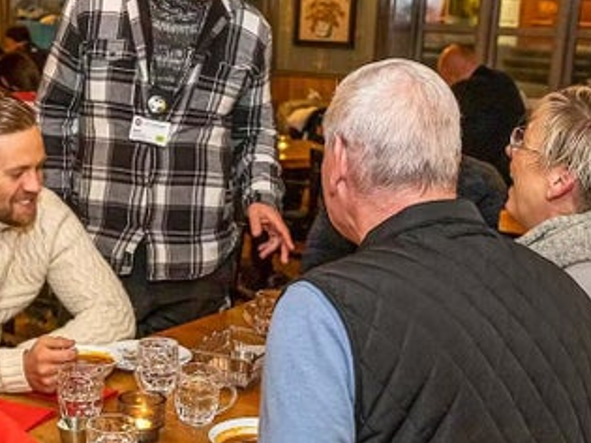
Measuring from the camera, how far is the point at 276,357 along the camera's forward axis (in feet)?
4.53

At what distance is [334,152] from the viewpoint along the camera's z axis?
1.65 meters

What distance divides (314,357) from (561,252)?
78cm

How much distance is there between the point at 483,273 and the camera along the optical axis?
1.45 metres

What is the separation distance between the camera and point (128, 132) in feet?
9.66

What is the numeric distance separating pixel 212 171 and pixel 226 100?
207 millimetres

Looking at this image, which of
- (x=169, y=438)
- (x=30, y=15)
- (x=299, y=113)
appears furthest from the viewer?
(x=30, y=15)

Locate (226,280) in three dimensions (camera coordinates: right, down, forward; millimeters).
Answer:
(-208, 176, 3140)

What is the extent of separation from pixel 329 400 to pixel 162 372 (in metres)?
0.82

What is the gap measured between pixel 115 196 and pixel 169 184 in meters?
0.16

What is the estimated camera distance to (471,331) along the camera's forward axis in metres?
1.39

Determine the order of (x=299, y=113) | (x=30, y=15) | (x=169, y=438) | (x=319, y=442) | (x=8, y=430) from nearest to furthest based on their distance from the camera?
(x=319, y=442)
(x=8, y=430)
(x=169, y=438)
(x=299, y=113)
(x=30, y=15)

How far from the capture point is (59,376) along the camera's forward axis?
1.88 m

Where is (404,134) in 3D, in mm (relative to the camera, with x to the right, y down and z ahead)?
(155, -125, 1576)

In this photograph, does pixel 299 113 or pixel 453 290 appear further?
pixel 299 113

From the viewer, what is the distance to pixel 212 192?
119 inches

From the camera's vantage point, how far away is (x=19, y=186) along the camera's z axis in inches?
96.4

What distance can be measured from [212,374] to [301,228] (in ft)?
13.1

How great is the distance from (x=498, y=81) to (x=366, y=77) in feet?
13.0

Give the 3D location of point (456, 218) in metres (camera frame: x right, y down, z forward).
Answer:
(0.22, 0.00, 1.53)

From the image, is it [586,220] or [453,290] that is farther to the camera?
[586,220]

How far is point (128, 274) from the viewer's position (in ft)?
9.78
